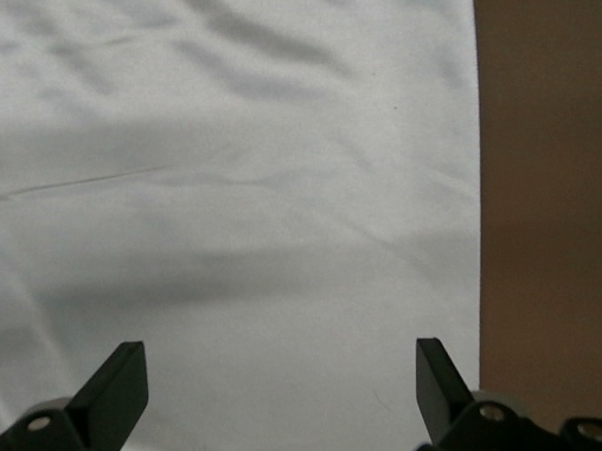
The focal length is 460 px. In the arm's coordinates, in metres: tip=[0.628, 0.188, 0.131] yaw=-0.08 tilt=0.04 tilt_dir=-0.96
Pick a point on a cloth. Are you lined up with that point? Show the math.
Cloth: pixel (206, 136)
Spot straight below the gripper: (289, 243)
Error right in the image: about -0.049 m
Error up in the image: about 0.069 m
Image right, in the arm's axes = (cos(yaw), sin(yaw)) = (cos(-0.08), sin(-0.08)) = (0.997, -0.080)
Image up, in the arm's axes = (-sin(yaw), cos(yaw)) = (0.080, 0.997)
Move = error right * image right + error up * image up = -0.049 * (0.997, -0.080) + 0.069 * (0.080, 0.997) = (-0.043, 0.073) m
New position = tip + move = (0.628, 0.188) + (-0.043, 0.073) = (0.585, 0.261) m
Distance to move = sqrt((-0.043)^2 + 0.073^2) = 0.085 m
Lined up (within 0.02 m)? 0.085 >= 0.02, so no
